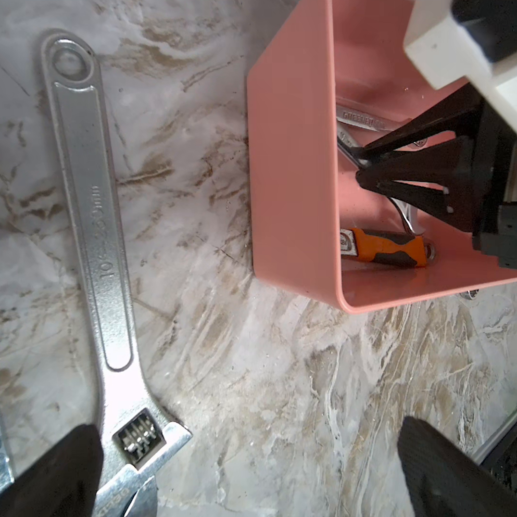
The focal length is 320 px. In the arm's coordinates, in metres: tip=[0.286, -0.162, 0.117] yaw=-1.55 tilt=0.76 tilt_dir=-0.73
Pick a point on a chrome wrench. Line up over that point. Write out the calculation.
Chrome wrench: at (142, 434)
Where the gripper would land: (151, 359)
Error right in the image ≈ -0.007 m
Error up in the image ≈ -0.033 m
Image right, in the arm's axes = (cos(yaw), sin(yaw)) = (cos(-1.55), sin(-1.55)) = (0.021, -1.000)
Image up, in the arm's axes = (-sin(yaw), cos(yaw)) = (1.000, 0.021)
Move = error right × image right + error up × image up = -0.007 × (0.021, -1.000) + (-0.033) × (1.000, 0.021) = (-0.033, 0.006) m
New position = tip + move = (0.286, -0.162) + (-0.033, 0.006) = (0.253, -0.156) m
Length of the move = √((-0.033)² + 0.006²) = 0.034 m
Lined up before the move (within 0.02 m)? 0.034 ≥ 0.02, so no
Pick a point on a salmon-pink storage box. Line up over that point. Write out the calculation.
Salmon-pink storage box: at (306, 198)
Where the gripper would land: (151, 359)
Error right in the image ≈ 0.055 m
Error up in the image ≈ 0.079 m
Image right, in the arm's axes = (cos(yaw), sin(yaw)) = (cos(-1.55), sin(-1.55)) = (0.021, -1.000)
Image up, in the arm's axes = (-sin(yaw), cos(yaw)) = (1.000, 0.021)
Move = error right × image right + error up × image up = 0.055 × (0.021, -1.000) + 0.079 × (1.000, 0.021) = (0.080, -0.053) m
New position = tip + move = (0.286, -0.162) + (0.080, -0.053) = (0.366, -0.215) m
Length of the move = √(0.080² + (-0.053)²) = 0.096 m
Lined up before the move (within 0.02 m)? 0.096 ≥ 0.02, so no
